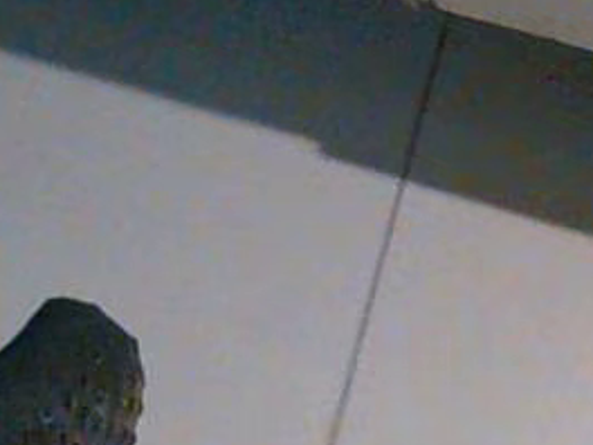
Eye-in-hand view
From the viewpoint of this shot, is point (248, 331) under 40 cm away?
No.
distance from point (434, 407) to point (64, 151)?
Approximately 32.3 cm.
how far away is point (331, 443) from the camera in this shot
Approximately 62.1 cm.
